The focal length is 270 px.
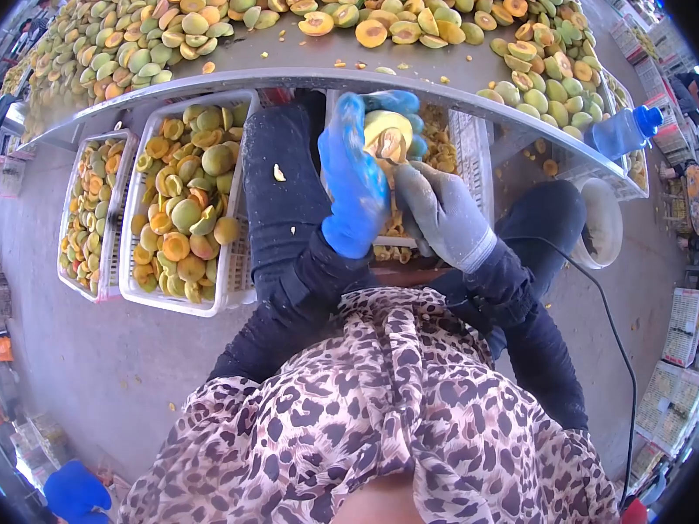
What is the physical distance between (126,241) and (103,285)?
0.525ft

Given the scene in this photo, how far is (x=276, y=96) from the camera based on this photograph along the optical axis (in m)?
0.676

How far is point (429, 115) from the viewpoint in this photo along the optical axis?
27.82 inches

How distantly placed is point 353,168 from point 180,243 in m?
0.439

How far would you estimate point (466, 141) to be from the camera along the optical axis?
21.62 inches

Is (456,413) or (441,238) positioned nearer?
(456,413)

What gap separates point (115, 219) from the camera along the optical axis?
526 mm

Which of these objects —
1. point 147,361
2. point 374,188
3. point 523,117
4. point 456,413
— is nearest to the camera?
point 456,413

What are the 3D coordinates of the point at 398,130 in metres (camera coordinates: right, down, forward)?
(0.043, -0.114, 0.212)

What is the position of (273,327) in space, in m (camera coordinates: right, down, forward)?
(-0.074, 0.065, 0.252)

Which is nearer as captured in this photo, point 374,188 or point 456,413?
point 456,413

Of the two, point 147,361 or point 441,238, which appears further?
point 147,361

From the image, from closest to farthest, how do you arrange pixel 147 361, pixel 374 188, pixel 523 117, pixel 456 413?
1. pixel 456 413
2. pixel 374 188
3. pixel 523 117
4. pixel 147 361

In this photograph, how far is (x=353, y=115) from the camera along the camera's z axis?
0.594ft

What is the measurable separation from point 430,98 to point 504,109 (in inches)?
5.48

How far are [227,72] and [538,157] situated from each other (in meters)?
0.987

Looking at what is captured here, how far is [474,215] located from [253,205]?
31.1 cm

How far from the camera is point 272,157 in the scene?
36.4 cm

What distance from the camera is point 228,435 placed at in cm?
14.9

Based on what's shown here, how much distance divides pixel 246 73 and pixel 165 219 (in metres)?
0.340

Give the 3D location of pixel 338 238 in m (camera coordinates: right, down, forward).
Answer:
(-0.010, -0.021, 0.233)

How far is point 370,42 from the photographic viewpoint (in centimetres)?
36.0

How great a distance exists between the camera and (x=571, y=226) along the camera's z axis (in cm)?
33.5
